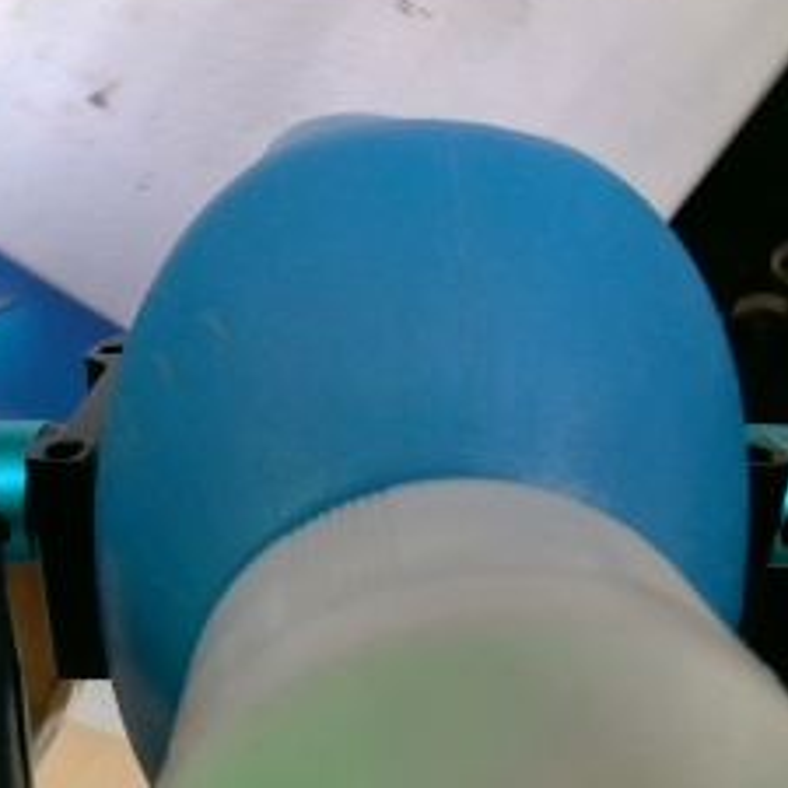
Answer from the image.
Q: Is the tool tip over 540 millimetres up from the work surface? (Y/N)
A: N
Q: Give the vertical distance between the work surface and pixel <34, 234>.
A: 0 millimetres
